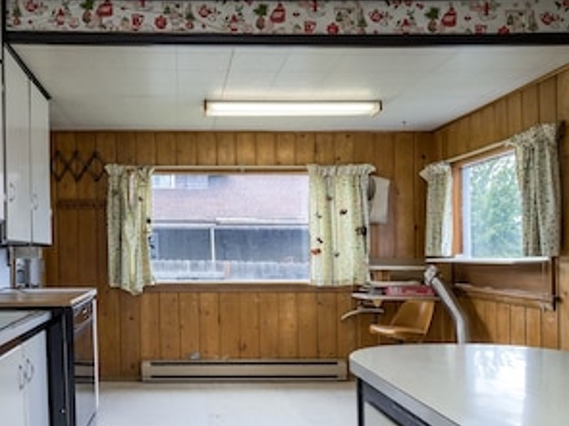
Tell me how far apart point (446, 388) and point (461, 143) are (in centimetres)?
411

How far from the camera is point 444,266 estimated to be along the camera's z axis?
17.7 feet

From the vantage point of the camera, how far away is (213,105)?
426cm

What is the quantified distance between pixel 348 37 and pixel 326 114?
55.0 inches

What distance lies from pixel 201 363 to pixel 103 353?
0.92 meters

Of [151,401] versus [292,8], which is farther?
[151,401]

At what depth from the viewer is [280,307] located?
5.18m

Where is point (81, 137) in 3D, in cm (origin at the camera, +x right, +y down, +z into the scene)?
(-188, -70, 491)

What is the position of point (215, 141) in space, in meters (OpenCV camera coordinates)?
(-0.68, -0.66, 5.19)

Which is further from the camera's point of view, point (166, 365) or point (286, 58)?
point (166, 365)

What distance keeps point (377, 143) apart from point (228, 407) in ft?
9.28

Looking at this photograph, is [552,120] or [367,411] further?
[552,120]

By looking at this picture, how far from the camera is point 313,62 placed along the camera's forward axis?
3.50 m

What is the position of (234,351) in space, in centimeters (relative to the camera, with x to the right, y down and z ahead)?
(-48, 129, 506)

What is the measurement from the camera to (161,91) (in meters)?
3.87

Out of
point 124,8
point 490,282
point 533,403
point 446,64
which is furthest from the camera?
point 490,282

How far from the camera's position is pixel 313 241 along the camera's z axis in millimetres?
5239

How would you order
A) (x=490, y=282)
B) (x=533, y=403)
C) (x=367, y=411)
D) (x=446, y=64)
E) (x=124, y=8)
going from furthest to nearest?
(x=490, y=282) → (x=446, y=64) → (x=124, y=8) → (x=367, y=411) → (x=533, y=403)

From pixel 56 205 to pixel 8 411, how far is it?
3335 millimetres

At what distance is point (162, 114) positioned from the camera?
4.51 metres

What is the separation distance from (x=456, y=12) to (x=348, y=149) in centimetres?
221

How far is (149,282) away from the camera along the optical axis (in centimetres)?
492

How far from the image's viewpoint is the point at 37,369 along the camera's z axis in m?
2.23
